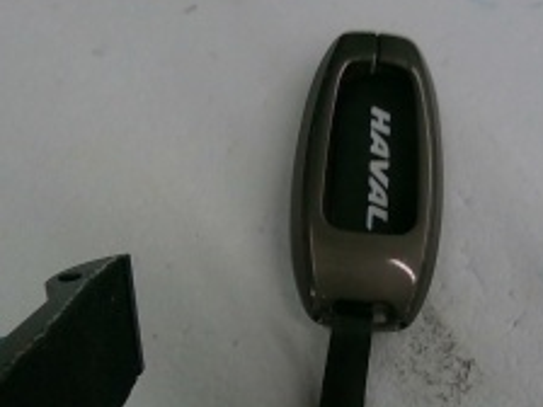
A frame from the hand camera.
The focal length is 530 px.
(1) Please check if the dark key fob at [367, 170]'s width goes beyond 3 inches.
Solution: no
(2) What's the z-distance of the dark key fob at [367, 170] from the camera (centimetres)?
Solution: ~14.4 centimetres
